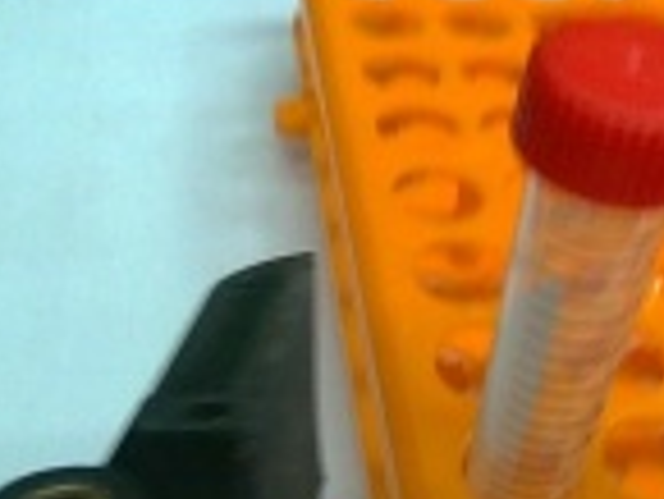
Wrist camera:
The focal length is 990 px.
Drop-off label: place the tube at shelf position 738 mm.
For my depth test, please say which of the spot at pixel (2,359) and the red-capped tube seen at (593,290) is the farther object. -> the spot at pixel (2,359)
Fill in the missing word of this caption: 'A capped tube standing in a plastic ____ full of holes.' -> Rack
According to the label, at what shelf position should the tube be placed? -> The tube should be placed at shelf position 738 mm.
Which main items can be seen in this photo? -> A capped tube, a rack with holes, and a dark gripper part
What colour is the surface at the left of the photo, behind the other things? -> Pale blue
